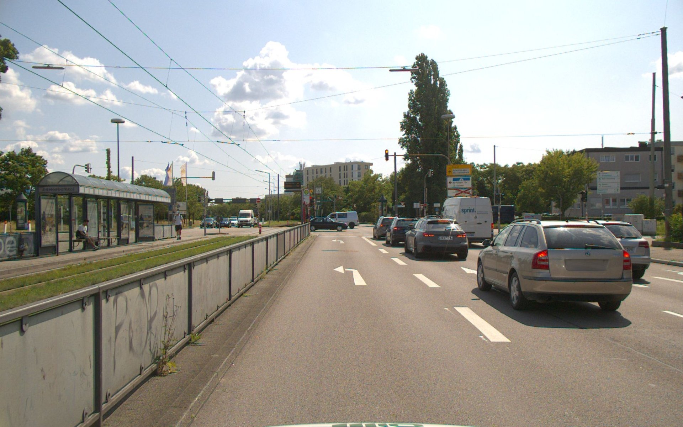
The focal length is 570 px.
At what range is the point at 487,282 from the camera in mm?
11974

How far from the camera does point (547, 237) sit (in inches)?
353

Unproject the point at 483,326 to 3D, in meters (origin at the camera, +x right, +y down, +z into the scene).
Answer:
(1.89, 1.55, 7.99)

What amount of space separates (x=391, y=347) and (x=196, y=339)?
7.36 feet

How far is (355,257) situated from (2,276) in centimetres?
1101

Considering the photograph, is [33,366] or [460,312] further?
[460,312]

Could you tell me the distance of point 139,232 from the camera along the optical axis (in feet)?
109

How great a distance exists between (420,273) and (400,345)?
27.9ft

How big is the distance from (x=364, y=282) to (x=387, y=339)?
6017 mm

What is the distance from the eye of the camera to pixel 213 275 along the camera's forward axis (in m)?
7.66

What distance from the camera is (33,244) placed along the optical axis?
2147cm

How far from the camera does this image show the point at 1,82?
3163 cm

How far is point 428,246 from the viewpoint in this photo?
68.7 feet

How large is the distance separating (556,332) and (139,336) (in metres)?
5.37

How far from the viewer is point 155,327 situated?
513 centimetres

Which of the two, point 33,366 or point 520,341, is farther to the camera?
point 520,341

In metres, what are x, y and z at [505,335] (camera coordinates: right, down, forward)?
(2.06, 1.55, 7.48)

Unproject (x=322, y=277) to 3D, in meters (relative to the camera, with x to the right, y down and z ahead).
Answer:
(-0.61, 1.57, 14.01)

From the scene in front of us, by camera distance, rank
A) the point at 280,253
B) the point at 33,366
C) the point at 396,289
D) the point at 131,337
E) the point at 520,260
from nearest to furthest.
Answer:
the point at 33,366 < the point at 131,337 < the point at 520,260 < the point at 396,289 < the point at 280,253

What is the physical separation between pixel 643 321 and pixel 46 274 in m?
14.1

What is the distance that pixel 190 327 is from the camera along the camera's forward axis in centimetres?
633

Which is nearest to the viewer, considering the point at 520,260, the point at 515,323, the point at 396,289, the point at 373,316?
the point at 515,323

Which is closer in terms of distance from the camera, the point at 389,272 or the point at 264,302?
the point at 264,302
